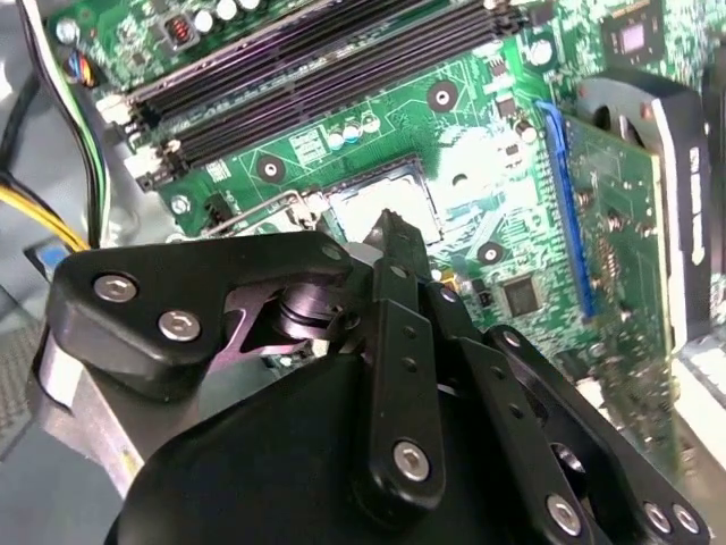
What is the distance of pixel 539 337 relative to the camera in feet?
0.77

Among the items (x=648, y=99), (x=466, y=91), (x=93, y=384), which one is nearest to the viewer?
(x=93, y=384)

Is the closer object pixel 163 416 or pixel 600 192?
pixel 163 416

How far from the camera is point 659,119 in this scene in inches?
4.45

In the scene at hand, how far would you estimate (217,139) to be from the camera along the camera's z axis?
0.584ft

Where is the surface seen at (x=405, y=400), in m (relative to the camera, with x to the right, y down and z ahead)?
(0.007, 0.022, 0.075)

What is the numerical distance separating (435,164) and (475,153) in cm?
1.7

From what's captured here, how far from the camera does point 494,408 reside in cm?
8.5

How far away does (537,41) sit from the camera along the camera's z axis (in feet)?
0.54

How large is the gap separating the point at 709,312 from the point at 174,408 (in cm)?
15.8

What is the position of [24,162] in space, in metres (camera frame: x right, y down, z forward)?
(-0.148, -0.046, 0.195)

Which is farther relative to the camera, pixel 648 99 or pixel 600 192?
pixel 600 192

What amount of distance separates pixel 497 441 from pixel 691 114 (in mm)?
97

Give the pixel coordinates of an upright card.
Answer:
(618, 193)

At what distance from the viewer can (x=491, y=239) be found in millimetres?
206

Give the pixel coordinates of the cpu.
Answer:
(374,202)

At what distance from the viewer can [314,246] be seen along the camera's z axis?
0.380 ft

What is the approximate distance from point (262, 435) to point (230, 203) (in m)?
0.15

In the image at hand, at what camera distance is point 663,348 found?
149 mm
